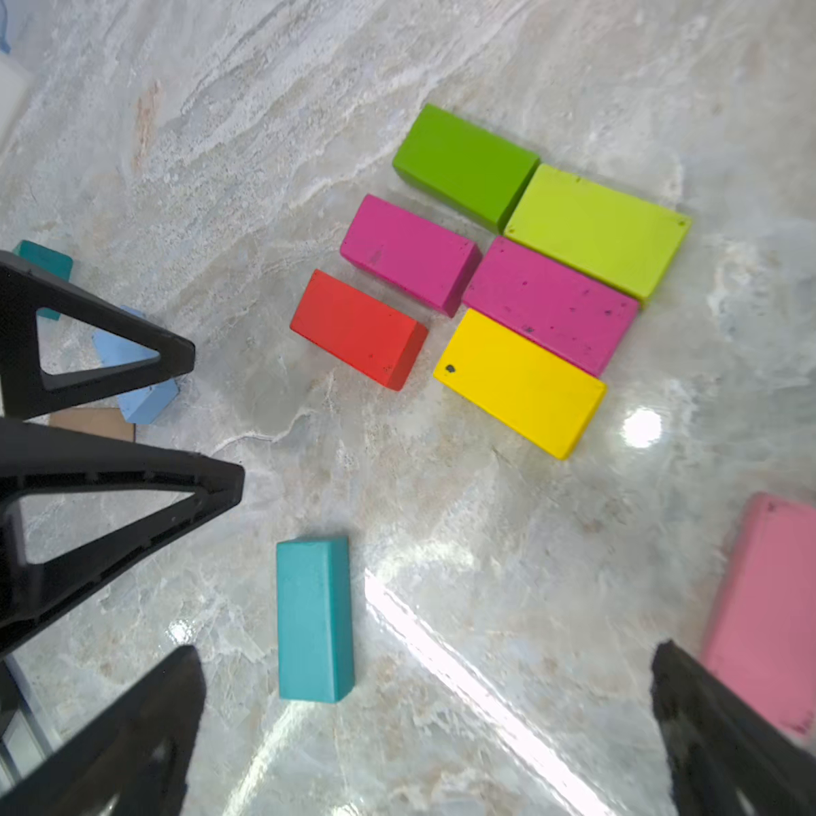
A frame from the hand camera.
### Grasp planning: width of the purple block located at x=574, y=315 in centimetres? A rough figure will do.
3 cm.

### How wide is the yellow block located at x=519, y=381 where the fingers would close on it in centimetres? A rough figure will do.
3 cm.

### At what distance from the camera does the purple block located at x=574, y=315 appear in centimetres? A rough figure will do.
17 cm.

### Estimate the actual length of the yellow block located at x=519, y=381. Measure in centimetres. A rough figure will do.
6 cm.

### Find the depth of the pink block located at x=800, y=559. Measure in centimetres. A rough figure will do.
14 cm.

